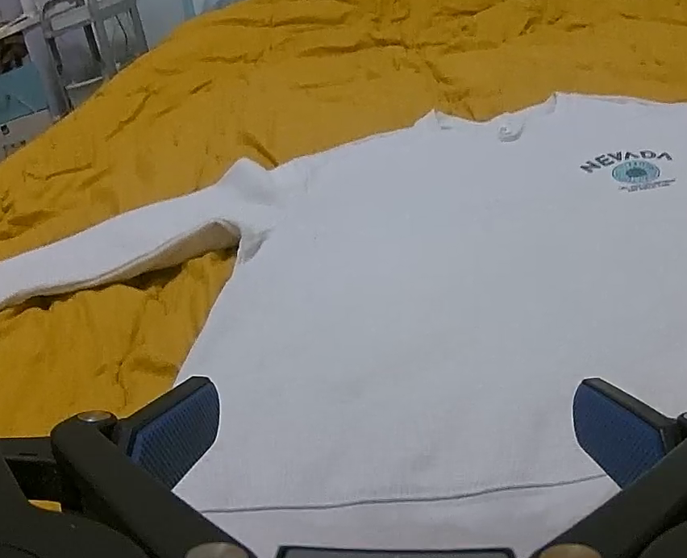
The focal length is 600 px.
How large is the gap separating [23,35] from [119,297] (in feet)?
6.110

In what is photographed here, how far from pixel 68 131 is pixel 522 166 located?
0.873 metres

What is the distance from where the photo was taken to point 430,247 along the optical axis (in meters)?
0.452

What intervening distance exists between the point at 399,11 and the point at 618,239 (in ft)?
4.042

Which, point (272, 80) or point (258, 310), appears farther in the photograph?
point (272, 80)

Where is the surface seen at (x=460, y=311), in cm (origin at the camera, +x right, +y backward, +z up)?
(7.1, -36.6, -2.0)

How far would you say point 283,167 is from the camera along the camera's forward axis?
26.73 inches

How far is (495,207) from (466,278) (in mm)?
121

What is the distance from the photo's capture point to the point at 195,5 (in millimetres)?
2051

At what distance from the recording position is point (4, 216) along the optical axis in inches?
30.47

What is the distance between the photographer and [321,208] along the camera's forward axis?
572 millimetres

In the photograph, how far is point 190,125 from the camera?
95.7 centimetres

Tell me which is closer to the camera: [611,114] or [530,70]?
[611,114]

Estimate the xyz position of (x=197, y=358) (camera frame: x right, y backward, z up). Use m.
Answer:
(-0.092, -0.371, -0.050)

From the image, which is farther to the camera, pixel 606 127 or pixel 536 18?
pixel 536 18

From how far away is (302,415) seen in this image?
12.23 inches

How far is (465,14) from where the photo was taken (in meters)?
1.315

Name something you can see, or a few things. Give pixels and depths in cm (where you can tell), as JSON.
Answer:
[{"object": "yellow bedspread", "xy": [312, 58]}, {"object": "white sweatshirt", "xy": [473, 284], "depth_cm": 38.8}]
